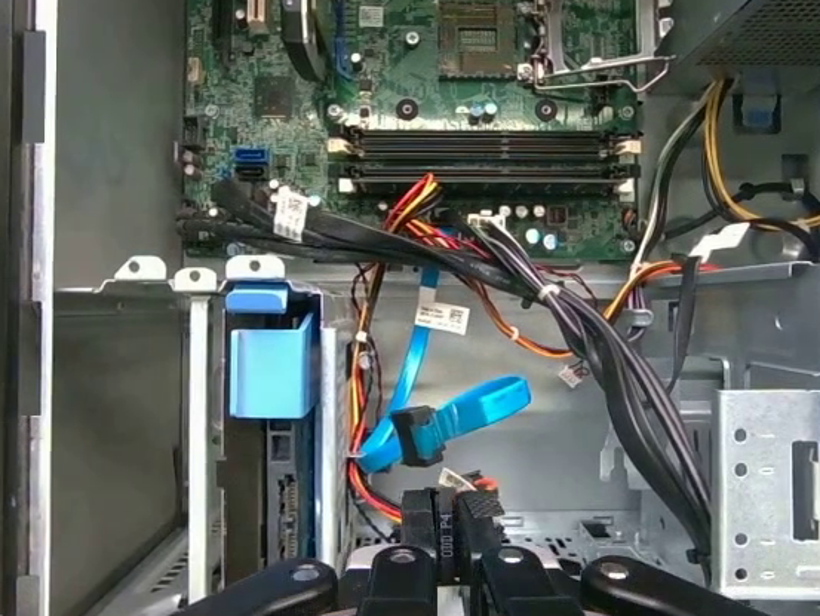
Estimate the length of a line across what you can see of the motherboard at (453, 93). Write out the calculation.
Actual size: about 24.3 cm
Opposite edges: (186, 90), (639, 96)
Size in pixels = sqrt((639 - 186)^2 + (96 - 90)^2) = 453 px
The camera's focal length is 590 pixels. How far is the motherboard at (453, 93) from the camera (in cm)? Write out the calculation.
Depth = focal length * actual size / size in pixels = 590 * 24.3 / 453 = 31.6 cm
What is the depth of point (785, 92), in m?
0.321
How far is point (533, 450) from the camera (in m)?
0.328
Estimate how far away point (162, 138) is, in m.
0.287
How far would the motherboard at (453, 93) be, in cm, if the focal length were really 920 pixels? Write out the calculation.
Depth = focal length * actual size / size in pixels = 920 * 24.3 / 453 = 49.4 cm
